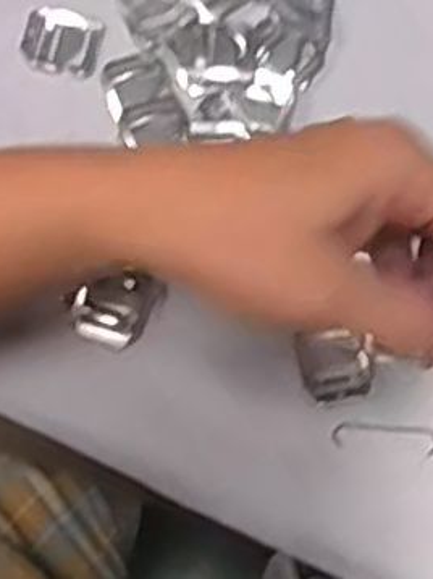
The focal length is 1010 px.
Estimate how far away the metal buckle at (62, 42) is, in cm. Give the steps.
Endpoints: (21, 33), (99, 55)
Actual size ~ 3.8 cm
Size in the image = sqrt((99 - 21)**2 + (55 - 33)**2) = 81 px
Distance from the camera = focal length * actual size / size in the image = 1010 * 3.8 / 81 = 47.4 cm
